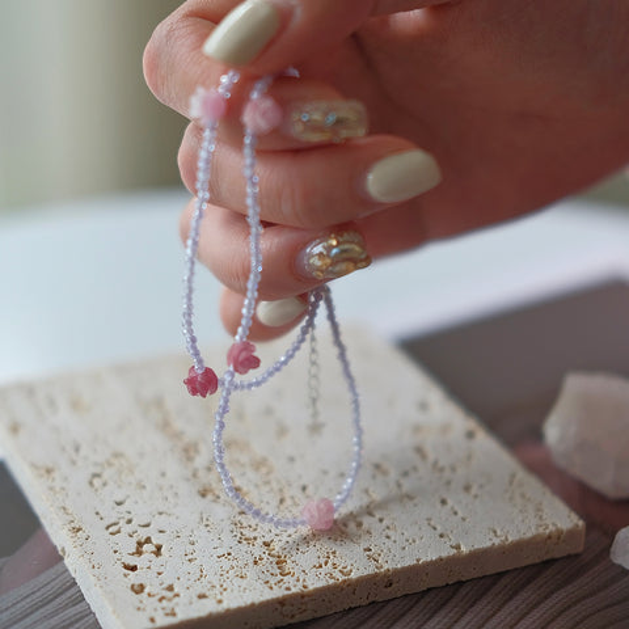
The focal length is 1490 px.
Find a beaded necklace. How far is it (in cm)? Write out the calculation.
Pixel: (241, 345)
Opposite edges: (222, 77), (296, 526)
Size in pixels = √((296 - 222)² + (526 - 77)²) = 455 px
Physical size ≈ 9.8 cm
Depth = focal length × physical size / size in pixels = 1490 × 9.8 / 455 = 32.1 cm
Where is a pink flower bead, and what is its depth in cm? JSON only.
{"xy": [262, 115], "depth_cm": 30.0}
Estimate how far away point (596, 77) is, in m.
0.377
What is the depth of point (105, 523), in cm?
33.6
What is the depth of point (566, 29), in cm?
35.3
